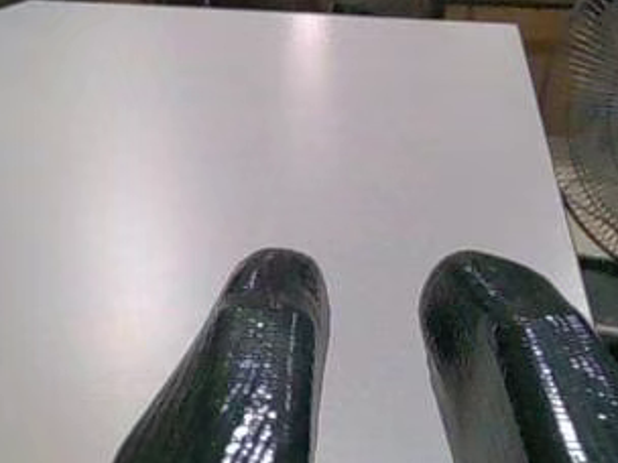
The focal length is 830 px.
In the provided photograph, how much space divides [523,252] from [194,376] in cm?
41.4

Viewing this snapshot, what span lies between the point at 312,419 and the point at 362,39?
0.893 meters

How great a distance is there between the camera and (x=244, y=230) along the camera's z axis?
492 mm

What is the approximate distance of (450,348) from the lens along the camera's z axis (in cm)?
8.9

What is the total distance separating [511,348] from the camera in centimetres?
7.4

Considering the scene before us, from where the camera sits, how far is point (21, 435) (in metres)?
0.324

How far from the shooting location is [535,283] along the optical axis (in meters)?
0.087

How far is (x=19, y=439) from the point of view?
0.321 m

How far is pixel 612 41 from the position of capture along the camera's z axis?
0.974m

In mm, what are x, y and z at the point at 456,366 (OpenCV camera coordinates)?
(15, 14, 87)

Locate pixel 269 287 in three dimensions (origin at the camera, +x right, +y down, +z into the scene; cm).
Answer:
(-0.4, 0.6, 8.6)

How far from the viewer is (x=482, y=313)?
81 millimetres

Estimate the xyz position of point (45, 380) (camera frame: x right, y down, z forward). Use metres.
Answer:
(-0.112, 0.063, 0.356)

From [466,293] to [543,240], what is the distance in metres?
0.407

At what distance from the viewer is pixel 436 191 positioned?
0.543m
